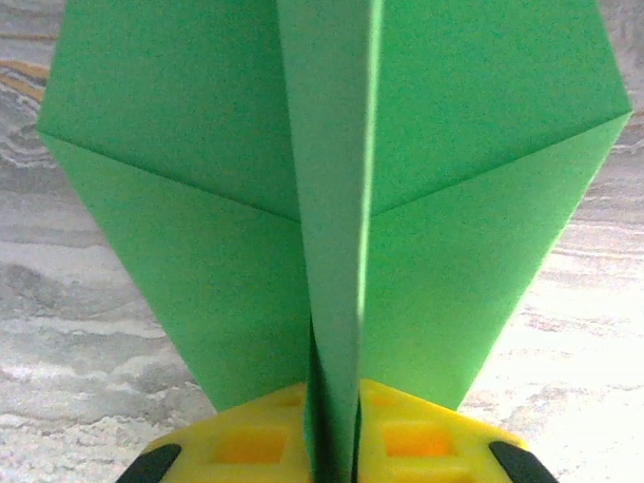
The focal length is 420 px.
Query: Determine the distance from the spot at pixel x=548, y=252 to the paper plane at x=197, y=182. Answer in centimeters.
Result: 7.4
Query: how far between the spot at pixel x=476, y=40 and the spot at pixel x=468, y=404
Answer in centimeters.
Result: 8.0
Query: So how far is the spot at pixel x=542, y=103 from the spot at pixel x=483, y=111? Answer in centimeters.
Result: 1.3
